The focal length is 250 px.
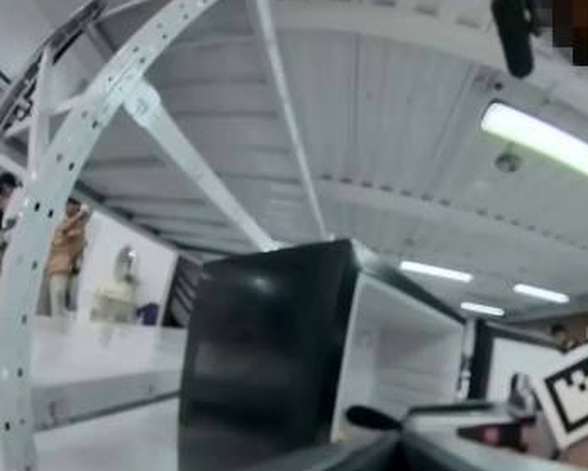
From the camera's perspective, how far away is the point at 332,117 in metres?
2.217

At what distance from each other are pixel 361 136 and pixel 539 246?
2632 mm

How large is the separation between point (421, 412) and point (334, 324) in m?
0.116

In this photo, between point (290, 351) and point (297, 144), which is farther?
point (297, 144)

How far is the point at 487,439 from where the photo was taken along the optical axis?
11.7 cm

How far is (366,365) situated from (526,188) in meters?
2.581

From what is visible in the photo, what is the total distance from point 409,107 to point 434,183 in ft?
3.228

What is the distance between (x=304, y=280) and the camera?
233 millimetres

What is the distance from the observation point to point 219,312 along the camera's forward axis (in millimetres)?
344

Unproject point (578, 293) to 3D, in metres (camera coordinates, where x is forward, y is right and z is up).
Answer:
(2.636, 5.010, -0.744)

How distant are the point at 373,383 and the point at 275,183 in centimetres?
110.9

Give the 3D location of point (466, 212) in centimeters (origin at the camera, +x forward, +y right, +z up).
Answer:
(256.3, 194.2, 36.9)

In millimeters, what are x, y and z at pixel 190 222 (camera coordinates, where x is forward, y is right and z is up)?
(918, -345, 49)

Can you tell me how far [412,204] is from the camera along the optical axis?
2819 mm

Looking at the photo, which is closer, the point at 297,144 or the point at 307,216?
the point at 297,144

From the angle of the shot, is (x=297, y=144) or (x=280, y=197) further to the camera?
(x=280, y=197)

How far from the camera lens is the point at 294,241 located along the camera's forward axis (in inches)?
85.75

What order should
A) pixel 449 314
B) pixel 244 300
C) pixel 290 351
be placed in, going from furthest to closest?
pixel 449 314 → pixel 244 300 → pixel 290 351

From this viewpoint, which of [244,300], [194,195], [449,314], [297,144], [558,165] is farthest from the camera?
[558,165]

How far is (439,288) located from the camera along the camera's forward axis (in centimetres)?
408.2

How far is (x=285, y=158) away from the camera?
1.171 m

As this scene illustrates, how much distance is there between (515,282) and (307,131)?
13.291 feet

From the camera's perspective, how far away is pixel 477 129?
1.663m
